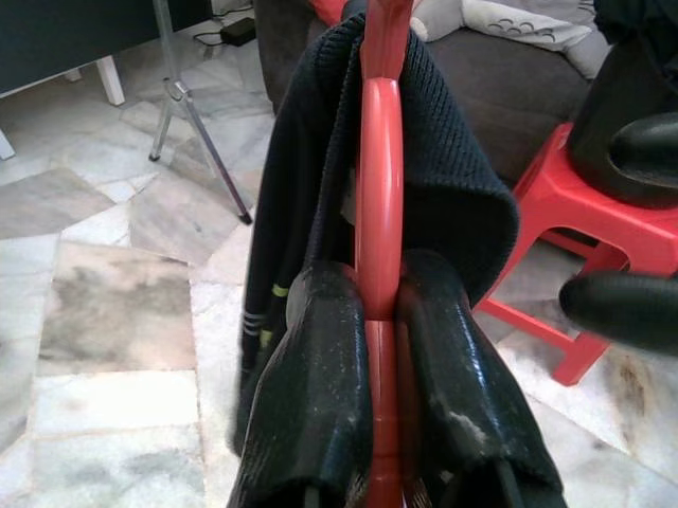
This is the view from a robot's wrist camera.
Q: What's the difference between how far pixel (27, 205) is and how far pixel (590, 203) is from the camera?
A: 35.6 centimeters
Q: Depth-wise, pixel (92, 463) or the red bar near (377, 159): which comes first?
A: the red bar near (377, 159)
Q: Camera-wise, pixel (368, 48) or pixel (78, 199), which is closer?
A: pixel (368, 48)
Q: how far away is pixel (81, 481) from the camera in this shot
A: 74.1 centimeters
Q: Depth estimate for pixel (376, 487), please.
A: 6.9 centimeters
